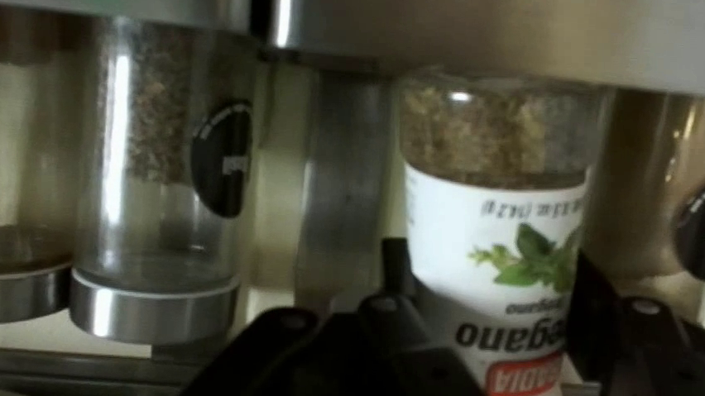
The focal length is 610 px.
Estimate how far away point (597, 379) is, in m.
0.13
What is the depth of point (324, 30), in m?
0.11
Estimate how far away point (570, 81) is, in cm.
11.4
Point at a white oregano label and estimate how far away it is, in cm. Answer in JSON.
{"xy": [483, 234], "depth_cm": 12.9}
